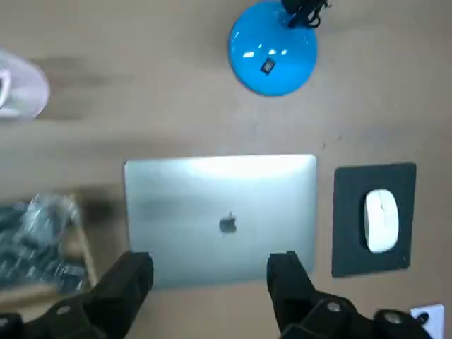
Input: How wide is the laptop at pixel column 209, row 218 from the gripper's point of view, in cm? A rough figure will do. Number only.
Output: 21
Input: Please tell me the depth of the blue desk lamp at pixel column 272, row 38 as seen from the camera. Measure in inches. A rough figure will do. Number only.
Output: 16
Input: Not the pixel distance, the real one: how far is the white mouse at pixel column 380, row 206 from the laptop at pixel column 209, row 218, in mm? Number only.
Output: 293
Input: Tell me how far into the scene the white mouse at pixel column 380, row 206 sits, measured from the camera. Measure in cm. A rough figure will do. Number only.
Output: 47
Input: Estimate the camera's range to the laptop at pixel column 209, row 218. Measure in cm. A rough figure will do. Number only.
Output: 44
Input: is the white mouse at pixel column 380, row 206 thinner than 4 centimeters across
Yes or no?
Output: No.
